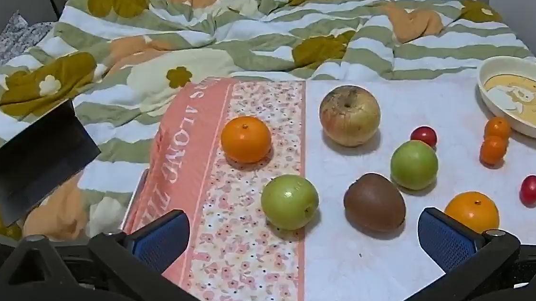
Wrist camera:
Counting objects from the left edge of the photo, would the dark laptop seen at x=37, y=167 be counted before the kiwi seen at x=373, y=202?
Yes.
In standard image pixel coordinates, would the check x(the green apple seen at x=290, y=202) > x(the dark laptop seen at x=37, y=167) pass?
Yes.
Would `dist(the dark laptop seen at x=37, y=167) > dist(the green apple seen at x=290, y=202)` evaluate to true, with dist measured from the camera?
Yes.
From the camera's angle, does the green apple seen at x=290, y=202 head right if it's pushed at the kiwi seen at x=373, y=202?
Yes.
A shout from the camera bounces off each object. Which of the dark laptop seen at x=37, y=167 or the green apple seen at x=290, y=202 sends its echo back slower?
The dark laptop.
